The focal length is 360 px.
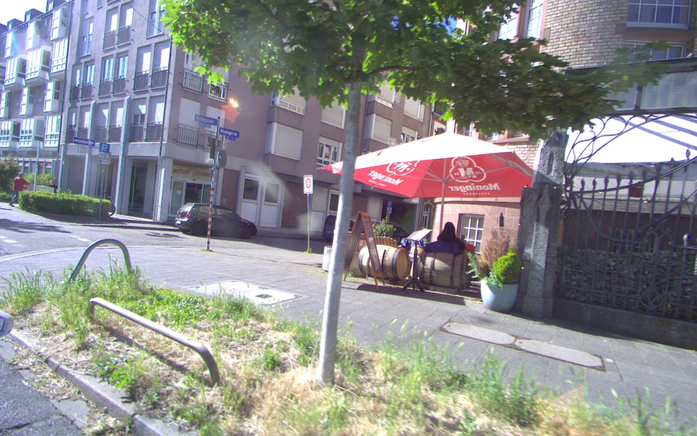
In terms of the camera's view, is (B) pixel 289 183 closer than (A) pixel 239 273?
No

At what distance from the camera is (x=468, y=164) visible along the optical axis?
860 centimetres

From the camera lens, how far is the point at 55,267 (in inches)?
256

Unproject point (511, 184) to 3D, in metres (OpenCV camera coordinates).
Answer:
(3.86, -1.01, 8.56)

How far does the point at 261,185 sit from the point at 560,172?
19317 millimetres

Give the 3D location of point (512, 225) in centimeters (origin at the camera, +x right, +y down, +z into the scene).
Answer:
(429, -6, 949)

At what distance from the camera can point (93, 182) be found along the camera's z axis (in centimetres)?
2284

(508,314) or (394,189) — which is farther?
(394,189)

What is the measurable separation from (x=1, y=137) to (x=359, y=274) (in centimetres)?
4262

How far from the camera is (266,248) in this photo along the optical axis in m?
14.8

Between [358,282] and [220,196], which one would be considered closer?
[358,282]

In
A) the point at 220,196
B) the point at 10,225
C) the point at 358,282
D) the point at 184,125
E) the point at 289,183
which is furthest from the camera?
the point at 289,183

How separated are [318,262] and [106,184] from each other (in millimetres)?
22074

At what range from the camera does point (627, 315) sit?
4941 millimetres

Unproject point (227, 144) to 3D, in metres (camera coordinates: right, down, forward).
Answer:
(-7.06, -4.59, 20.63)

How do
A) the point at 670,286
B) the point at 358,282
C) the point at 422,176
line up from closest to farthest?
the point at 670,286, the point at 358,282, the point at 422,176

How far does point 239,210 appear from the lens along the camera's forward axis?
70.3 feet

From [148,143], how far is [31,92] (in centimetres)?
2350

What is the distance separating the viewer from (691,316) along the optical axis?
15.4ft

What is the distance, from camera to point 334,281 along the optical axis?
7049 millimetres

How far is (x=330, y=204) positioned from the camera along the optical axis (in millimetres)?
26402

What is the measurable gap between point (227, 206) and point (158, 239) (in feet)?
26.9

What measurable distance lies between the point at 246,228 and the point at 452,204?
1082 centimetres
